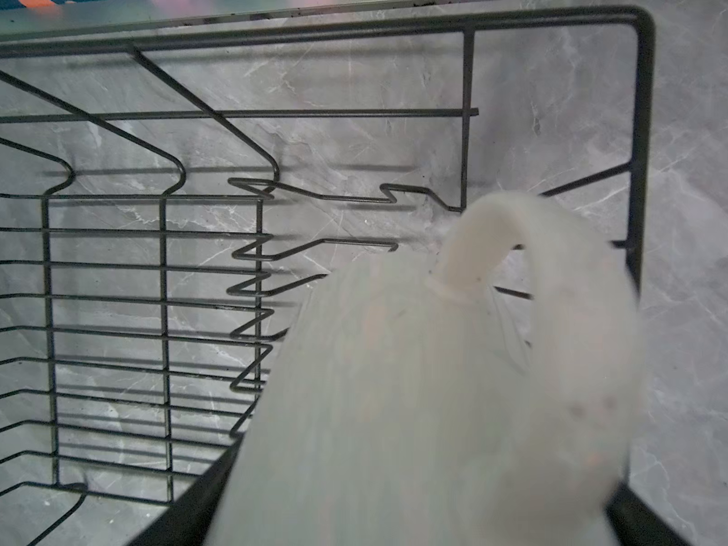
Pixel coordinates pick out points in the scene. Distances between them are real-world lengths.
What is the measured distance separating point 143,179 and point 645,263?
0.386 metres

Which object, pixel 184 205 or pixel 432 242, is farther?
pixel 184 205

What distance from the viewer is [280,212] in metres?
0.246

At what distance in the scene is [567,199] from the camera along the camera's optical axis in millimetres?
197

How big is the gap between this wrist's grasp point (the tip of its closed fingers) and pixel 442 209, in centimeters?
15.9

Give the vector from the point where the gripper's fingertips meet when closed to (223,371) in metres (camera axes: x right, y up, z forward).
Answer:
(-0.123, -0.027, 0.174)

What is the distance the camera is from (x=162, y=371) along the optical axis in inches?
11.13

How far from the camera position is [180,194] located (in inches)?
10.43

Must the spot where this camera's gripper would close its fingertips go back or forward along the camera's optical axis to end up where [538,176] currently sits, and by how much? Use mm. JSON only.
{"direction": "forward", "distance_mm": 105}

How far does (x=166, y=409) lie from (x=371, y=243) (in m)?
0.219

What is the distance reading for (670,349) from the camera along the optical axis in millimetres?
188

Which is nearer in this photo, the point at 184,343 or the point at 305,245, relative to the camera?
the point at 305,245

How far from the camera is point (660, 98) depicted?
178 millimetres

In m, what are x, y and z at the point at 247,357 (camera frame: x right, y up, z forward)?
(-0.091, -0.063, 0.262)

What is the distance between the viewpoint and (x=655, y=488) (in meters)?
0.198

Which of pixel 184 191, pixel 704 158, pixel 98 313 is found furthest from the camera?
pixel 98 313

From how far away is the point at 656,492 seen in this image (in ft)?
0.649

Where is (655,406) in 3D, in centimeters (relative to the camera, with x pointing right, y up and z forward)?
(20.6, -8.9, 19.4)

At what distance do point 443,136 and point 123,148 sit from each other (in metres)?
0.259

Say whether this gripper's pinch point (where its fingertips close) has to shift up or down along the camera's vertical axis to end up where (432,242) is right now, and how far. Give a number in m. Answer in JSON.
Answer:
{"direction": "up", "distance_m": 0.069}

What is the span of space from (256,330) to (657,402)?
300 millimetres

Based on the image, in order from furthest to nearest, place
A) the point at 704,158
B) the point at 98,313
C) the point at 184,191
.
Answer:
the point at 98,313
the point at 184,191
the point at 704,158

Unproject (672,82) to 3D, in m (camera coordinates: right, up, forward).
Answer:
(0.206, 0.120, 0.175)

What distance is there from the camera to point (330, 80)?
0.230 m

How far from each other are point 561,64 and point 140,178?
0.331 metres

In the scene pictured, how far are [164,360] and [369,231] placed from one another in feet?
0.658

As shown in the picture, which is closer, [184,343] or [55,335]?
[184,343]
